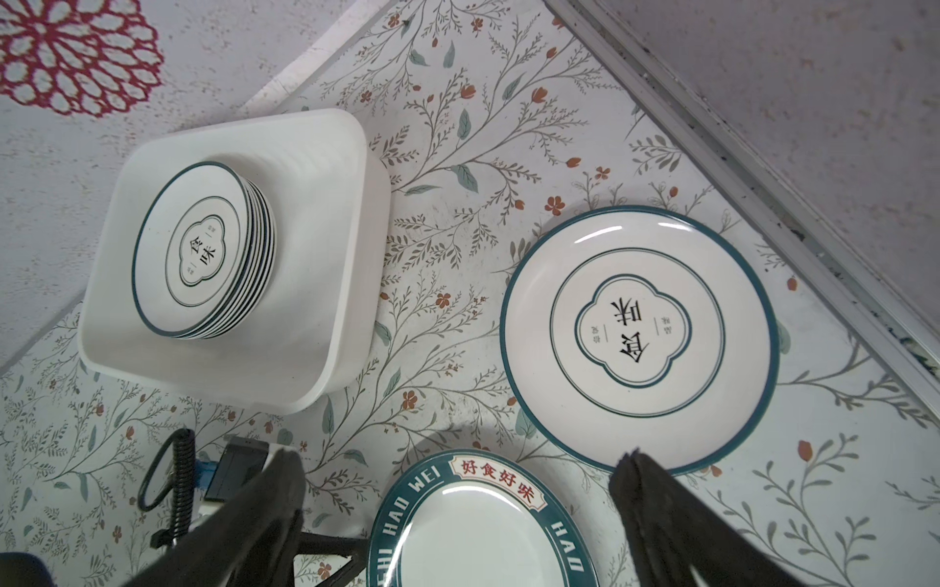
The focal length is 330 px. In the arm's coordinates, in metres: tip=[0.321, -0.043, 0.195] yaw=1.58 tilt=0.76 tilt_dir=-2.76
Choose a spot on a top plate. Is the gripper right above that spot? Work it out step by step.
Top plate: at (638, 331)
Spot straight below the gripper: (542, 410)
Gap right in the picture ≈ 0.074 m
Gap up in the picture ≈ 0.056 m
Picture right, in the arm's axes = (cos(yaw), sin(yaw)) = (cos(1.58), sin(1.58)) = (-0.009, 1.000)
Picture up, in the arm's axes = (-sin(yaw), cos(yaw)) = (-1.000, -0.009)
Move = gap right * picture right + gap up * picture up = 0.074 * (-0.009, 1.000) + 0.056 * (-1.000, -0.009) = (-0.057, 0.073) m
New position = tip + move = (0.321, -0.043) + (-0.057, 0.073) = (0.264, 0.030) m
Distance to move = sqrt((-0.057)^2 + 0.073^2) = 0.093 m
Lined up (within 0.02 m)? 0.093 >= 0.02, so no
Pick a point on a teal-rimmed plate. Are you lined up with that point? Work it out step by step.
Teal-rimmed plate: at (471, 522)
Spot straight below the gripper: (542, 410)
Gap right in the picture ≈ -0.061 m
Gap up in the picture ≈ -0.083 m
Picture right, in the arm's axes = (cos(yaw), sin(yaw)) = (cos(1.58), sin(1.58)) = (-0.009, 1.000)
Picture up, in the arm's axes = (-sin(yaw), cos(yaw)) = (-1.000, -0.009)
Move = gap right * picture right + gap up * picture up = -0.061 * (-0.009, 1.000) + (-0.083) * (-1.000, -0.009) = (0.084, -0.060) m
New position = tip + move = (0.321, -0.043) + (0.084, -0.060) = (0.405, -0.103) m
Distance to move = sqrt(0.084^2 + (-0.060)^2) = 0.103 m
Lined up (within 0.02 m)? 0.103 >= 0.02, so no
